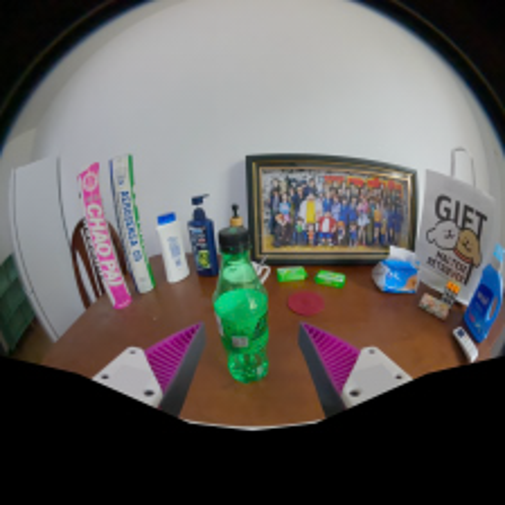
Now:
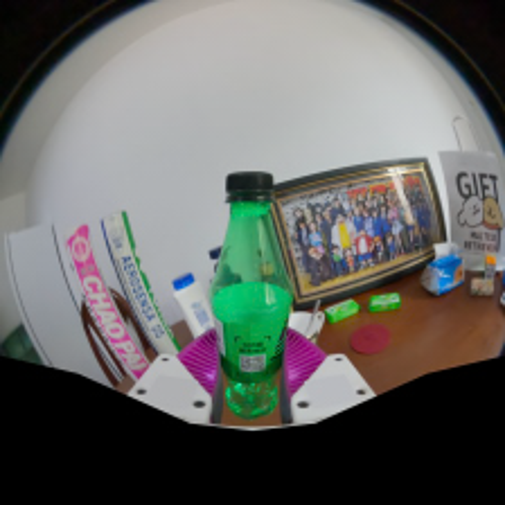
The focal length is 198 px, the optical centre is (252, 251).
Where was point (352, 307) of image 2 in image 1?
[300, 274]
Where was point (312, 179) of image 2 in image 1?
[295, 157]
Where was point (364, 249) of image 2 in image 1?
[326, 228]
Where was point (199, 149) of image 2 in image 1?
[206, 110]
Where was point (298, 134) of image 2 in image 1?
[297, 116]
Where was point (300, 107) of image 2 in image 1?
[307, 93]
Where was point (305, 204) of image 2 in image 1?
[284, 176]
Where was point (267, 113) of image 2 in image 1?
[274, 92]
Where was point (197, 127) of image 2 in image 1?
[209, 90]
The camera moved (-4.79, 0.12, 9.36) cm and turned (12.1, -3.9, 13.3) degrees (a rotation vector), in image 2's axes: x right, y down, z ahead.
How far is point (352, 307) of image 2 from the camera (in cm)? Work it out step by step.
Same point in image 1: (300, 274)
Lens distortion: too large to triangulate
Depth by eye: about 42.5 cm
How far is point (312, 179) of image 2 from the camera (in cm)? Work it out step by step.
Same point in image 1: (295, 157)
Lens distortion: too large to triangulate
Depth by eye: about 48.3 cm
